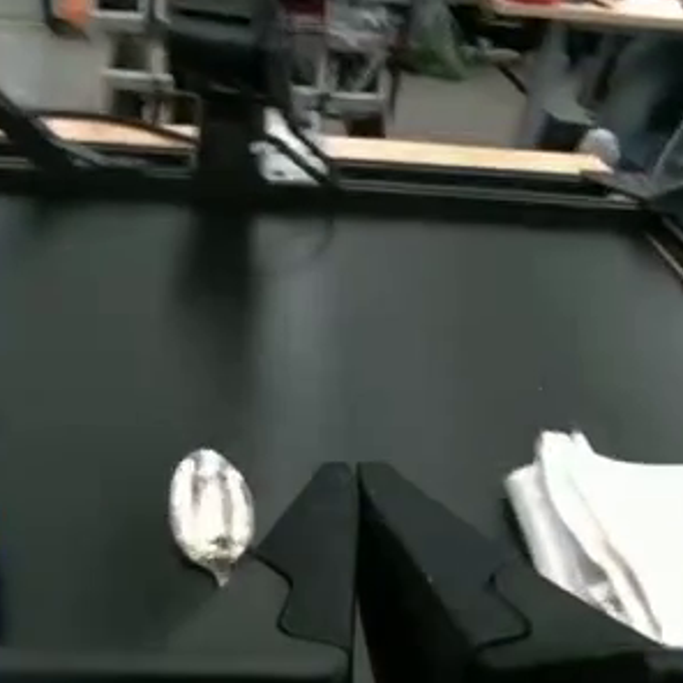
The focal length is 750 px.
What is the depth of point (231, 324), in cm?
46.3
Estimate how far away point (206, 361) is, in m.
0.430
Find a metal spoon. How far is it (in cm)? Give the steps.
Pixel: (211, 499)
Edge pixels: (211, 451), (211, 573)
Apparent span = 573 - 451 = 122 px
True span ≈ 5.2 cm
Depth = focal length * true span / apparent span = 750 * 5.2 / 122 = 32.0 cm
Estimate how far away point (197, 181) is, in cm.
60.3
